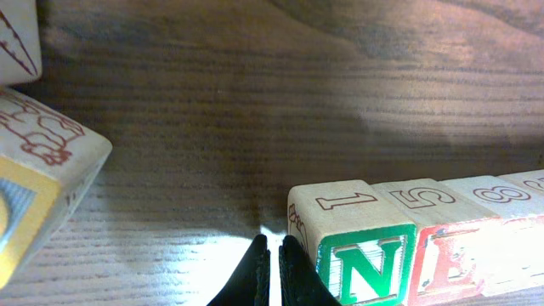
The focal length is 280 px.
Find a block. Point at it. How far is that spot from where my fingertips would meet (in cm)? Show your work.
Where the fingertips would meet: at (271, 251), depth ≈ 9.5 cm
Block: at (350, 228), depth ≈ 7.7 cm
Forward = object depth − fingertip depth = 7.7 − 9.5 = -1.8 cm
Right of the fingertips ≈ 2.3 cm
Down from the fingertips ≈ -1.3 cm
Distance = √(forward² + right² + down²) = √((-1.8)² + 2.3² + (-1.3)²) = 3.2 cm
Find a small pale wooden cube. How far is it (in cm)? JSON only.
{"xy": [19, 38], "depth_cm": 6.3}
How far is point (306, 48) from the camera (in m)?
0.09
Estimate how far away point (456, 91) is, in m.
0.10
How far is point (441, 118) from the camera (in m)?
0.10
